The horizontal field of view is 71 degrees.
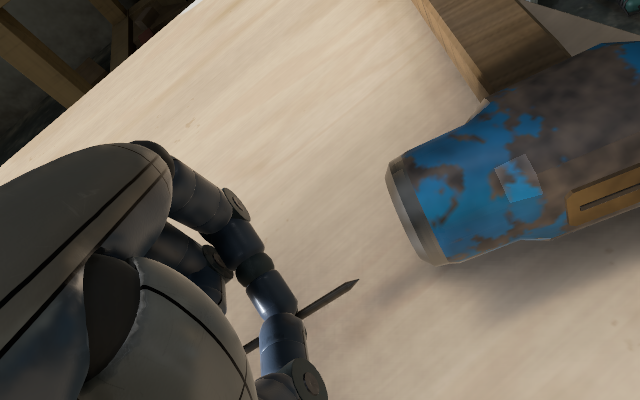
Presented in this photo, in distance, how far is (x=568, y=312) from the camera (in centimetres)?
14.3

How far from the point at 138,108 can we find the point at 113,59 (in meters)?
2.06

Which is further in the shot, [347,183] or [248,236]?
[347,183]

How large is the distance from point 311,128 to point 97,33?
2740 millimetres

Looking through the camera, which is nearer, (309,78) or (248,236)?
(248,236)

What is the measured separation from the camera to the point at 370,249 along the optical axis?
0.19 metres

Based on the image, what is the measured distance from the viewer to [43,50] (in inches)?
57.94

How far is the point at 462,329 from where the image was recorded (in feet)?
0.51

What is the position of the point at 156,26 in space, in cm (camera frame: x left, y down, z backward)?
(77.8, -82.6, -215.2)

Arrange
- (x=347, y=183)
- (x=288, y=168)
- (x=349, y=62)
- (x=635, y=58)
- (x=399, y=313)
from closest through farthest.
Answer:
(x=635, y=58)
(x=399, y=313)
(x=347, y=183)
(x=288, y=168)
(x=349, y=62)

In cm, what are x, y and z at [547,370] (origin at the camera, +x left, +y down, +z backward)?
(-6.9, 5.2, -13.7)

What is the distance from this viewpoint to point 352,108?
24.1cm

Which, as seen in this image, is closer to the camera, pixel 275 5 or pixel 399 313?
pixel 399 313

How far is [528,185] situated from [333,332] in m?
0.09

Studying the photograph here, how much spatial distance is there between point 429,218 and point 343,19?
0.641 feet

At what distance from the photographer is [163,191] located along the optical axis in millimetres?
109

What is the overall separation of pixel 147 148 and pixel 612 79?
13.3 centimetres

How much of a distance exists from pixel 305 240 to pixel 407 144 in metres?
0.07

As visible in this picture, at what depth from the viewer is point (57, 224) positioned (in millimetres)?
75

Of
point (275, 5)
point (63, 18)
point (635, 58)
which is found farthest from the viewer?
point (63, 18)

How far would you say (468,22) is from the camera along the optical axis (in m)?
0.19

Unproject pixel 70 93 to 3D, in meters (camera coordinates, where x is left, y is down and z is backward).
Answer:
(0.854, -0.365, -1.548)

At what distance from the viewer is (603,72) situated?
0.13m
